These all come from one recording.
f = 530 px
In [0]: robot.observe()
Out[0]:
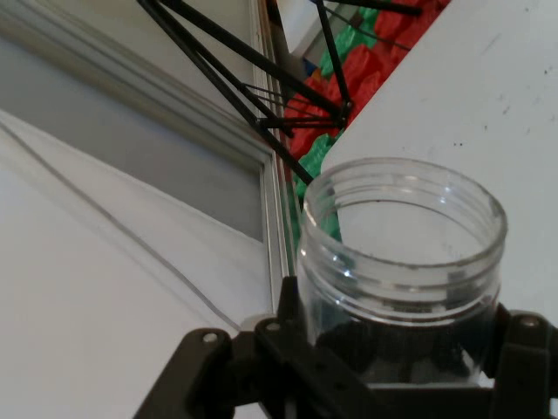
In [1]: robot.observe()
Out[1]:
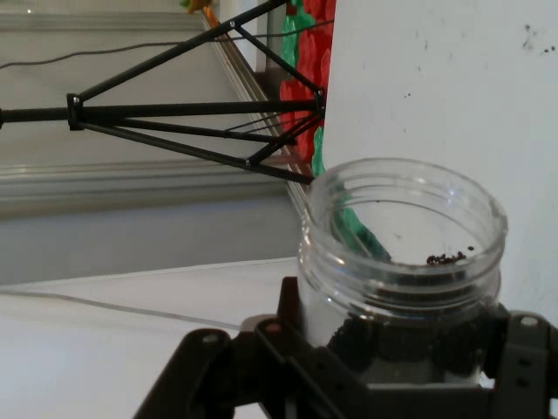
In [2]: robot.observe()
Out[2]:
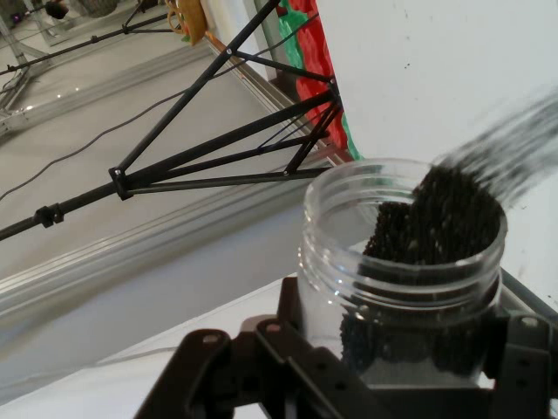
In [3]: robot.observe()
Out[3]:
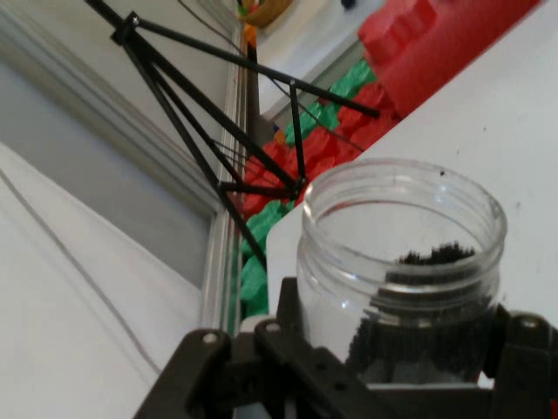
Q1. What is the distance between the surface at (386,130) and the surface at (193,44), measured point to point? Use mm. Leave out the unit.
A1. 385

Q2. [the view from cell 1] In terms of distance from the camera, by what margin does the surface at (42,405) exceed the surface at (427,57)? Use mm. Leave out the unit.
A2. 173

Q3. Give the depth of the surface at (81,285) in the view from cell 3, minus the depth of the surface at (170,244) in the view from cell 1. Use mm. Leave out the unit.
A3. -200

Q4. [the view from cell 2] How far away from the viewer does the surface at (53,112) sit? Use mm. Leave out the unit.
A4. 2930

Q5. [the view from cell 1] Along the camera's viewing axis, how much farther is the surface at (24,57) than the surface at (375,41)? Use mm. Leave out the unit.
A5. 1653

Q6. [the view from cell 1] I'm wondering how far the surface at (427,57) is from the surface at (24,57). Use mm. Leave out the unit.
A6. 2222

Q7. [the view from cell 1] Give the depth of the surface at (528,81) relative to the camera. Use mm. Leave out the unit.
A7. 391

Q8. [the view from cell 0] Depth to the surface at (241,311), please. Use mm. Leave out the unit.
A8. 809

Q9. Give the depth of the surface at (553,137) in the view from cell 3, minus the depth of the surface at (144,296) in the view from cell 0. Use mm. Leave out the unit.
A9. -122

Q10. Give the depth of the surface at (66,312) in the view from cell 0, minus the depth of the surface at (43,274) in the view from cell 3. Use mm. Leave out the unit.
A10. -150

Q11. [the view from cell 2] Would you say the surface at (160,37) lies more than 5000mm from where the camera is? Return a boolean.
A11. false

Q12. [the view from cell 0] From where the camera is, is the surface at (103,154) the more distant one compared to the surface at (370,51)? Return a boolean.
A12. false

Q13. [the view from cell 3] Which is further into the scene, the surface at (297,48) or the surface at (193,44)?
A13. surface at (297,48)

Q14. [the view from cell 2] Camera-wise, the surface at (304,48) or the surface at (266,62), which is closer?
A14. surface at (266,62)

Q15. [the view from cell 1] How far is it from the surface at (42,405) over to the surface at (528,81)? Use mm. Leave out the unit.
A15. 683

